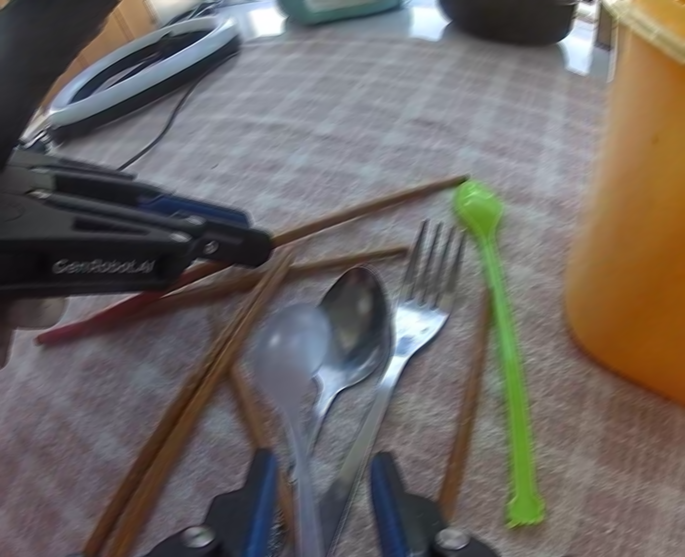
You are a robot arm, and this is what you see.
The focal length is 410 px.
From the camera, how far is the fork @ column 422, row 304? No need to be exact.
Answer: 18 centimeters
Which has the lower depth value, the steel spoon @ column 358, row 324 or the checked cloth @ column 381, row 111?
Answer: the steel spoon
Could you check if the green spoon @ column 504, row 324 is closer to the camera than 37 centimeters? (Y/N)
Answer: Y
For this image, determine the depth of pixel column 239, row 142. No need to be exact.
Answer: 28 centimeters
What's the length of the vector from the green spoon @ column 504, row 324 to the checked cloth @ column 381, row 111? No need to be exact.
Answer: 18 centimeters
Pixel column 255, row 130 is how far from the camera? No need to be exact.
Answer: 28 centimeters
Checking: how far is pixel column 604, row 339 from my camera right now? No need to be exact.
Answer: 14 centimeters
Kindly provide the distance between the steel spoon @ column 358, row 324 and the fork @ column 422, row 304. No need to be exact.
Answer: 3 centimeters
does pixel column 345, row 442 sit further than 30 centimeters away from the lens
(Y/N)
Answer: N
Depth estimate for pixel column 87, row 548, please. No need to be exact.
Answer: 13 centimeters
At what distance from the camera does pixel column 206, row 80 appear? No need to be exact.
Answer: 37 centimeters
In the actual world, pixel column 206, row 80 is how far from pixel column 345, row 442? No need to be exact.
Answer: 37 centimeters
